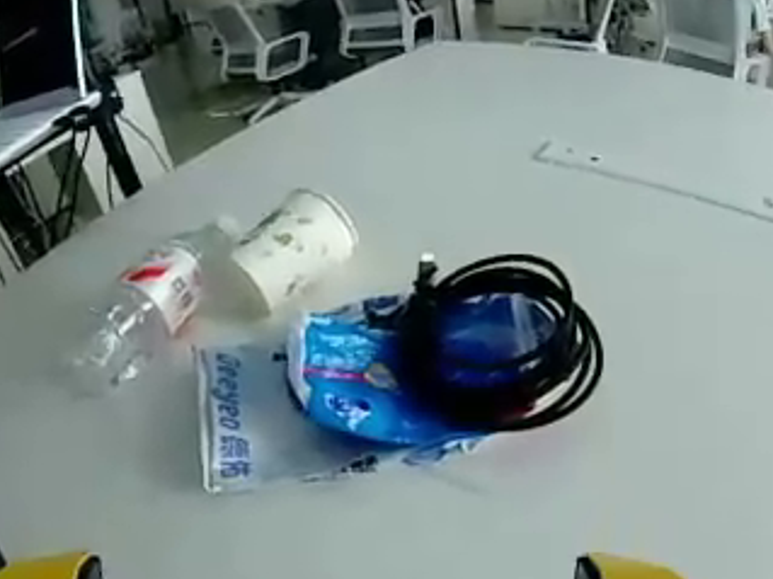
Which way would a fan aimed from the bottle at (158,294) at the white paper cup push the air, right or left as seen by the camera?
right

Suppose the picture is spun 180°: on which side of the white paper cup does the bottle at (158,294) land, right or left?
right

